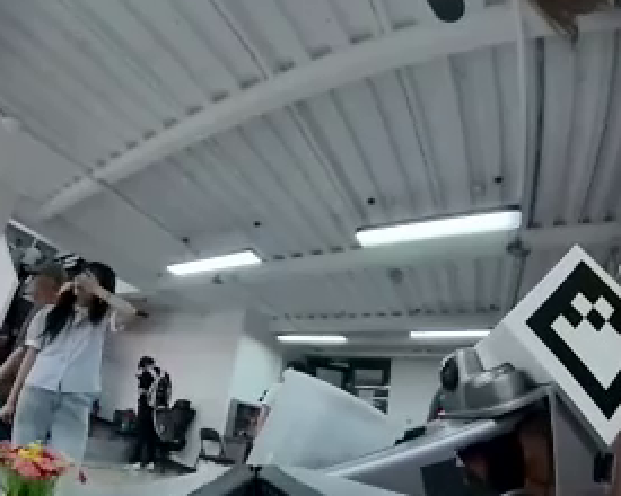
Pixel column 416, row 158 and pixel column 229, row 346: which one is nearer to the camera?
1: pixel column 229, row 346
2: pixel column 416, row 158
2
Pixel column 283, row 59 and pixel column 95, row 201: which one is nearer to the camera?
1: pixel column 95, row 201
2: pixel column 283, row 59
2
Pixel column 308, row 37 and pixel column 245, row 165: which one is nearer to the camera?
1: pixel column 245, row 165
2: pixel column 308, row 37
2
